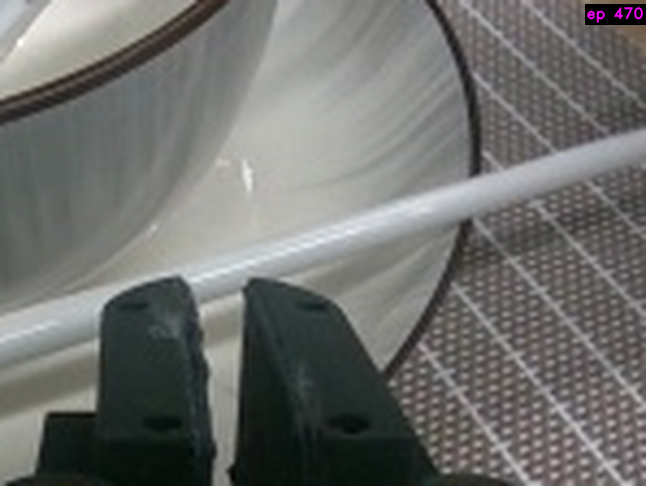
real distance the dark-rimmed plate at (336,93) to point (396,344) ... 7.2 centimeters
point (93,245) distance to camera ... 10.2 centimeters
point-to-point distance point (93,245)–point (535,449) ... 8.3 centimeters
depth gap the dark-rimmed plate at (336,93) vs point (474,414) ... 2.5 centimeters
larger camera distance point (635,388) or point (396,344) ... Point (635,388)
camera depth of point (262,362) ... 8.8 centimeters
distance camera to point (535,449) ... 15.3 centimeters
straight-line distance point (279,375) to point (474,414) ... 8.0 centimeters
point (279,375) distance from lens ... 8.3 centimeters
